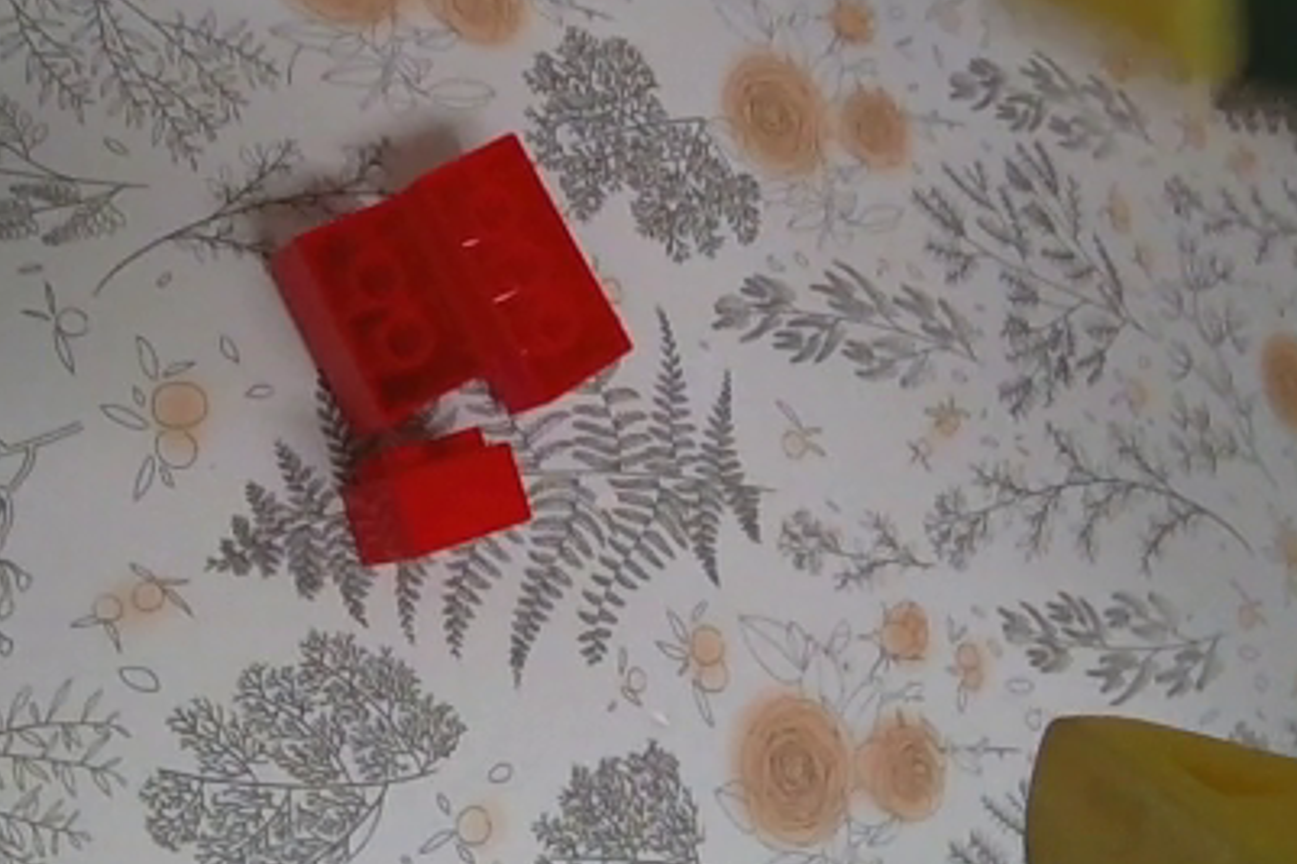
From the camera's own point of view, is the red lego at pixel column 418, row 496 toward its left or right?
Answer:
left
Splitting the image down the middle, would the right piece hold more or less of the red lego at pixel column 418, row 496 than the left piece?
Answer:
less
